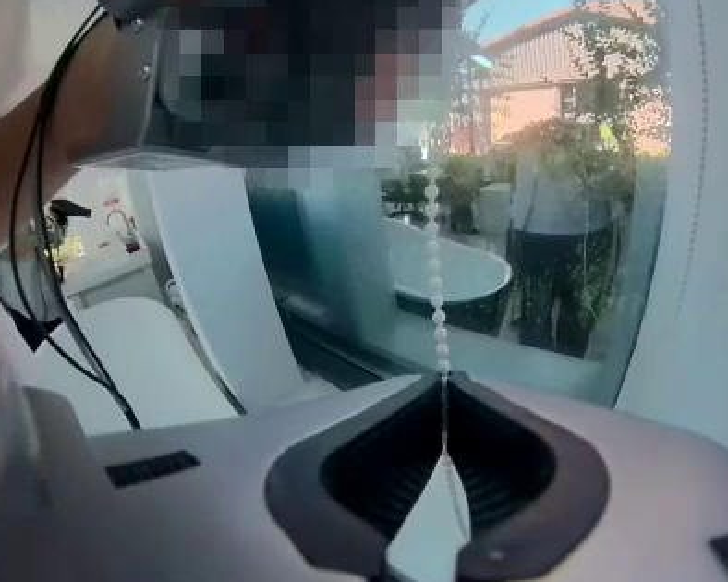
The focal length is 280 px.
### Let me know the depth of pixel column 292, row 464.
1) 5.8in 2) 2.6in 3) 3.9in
2) 2.6in

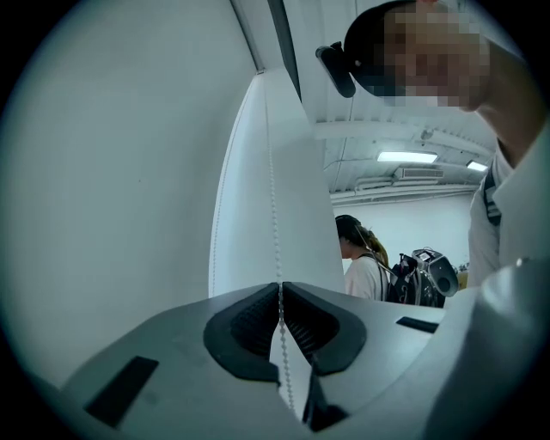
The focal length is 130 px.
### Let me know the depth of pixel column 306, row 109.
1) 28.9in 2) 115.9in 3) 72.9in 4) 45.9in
4) 45.9in

